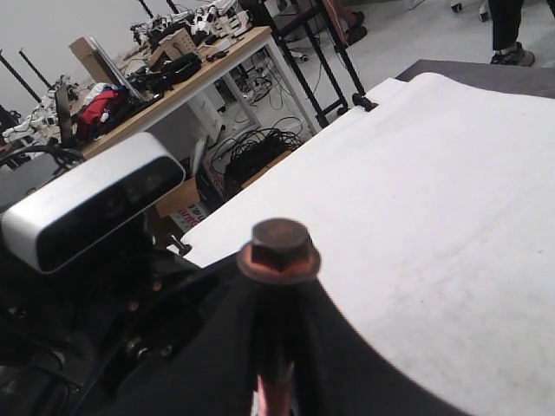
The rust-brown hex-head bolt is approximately 0.02 m in width.
